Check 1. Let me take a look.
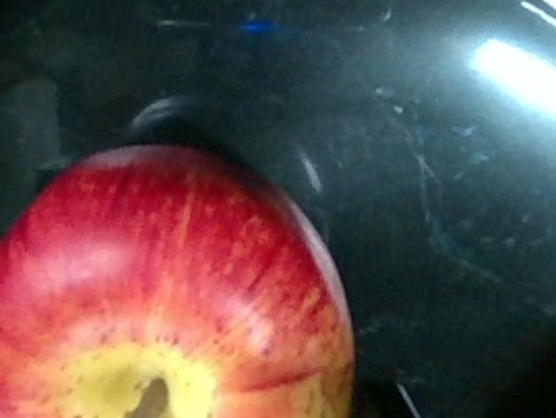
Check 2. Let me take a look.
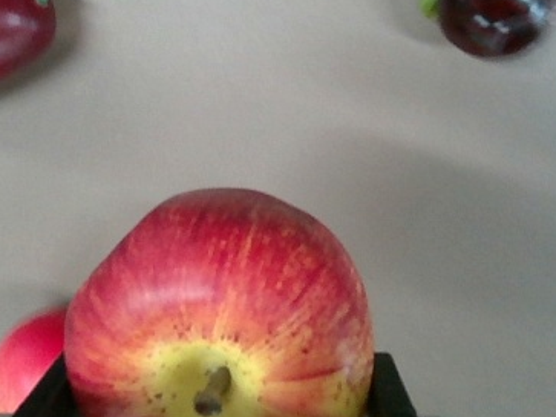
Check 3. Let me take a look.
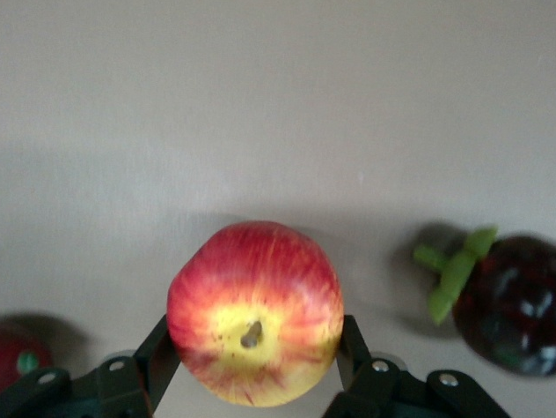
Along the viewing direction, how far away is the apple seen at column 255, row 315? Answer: 0.117 metres
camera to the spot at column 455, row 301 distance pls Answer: 0.155 metres
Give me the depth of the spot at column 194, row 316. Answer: 0.122 metres
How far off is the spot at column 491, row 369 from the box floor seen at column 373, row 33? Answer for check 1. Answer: 0.083 metres
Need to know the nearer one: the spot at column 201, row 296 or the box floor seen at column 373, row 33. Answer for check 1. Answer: the spot at column 201, row 296
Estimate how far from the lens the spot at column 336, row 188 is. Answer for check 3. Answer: 0.190 metres
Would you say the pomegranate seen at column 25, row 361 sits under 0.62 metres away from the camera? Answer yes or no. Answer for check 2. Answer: yes
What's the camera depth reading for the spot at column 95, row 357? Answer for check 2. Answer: 0.126 metres
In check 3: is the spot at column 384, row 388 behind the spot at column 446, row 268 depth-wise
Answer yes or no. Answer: no
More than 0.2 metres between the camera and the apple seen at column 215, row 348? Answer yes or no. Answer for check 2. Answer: no
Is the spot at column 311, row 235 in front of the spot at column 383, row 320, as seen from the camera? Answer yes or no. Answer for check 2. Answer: yes
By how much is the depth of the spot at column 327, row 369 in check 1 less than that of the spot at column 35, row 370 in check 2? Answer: 0.202 metres
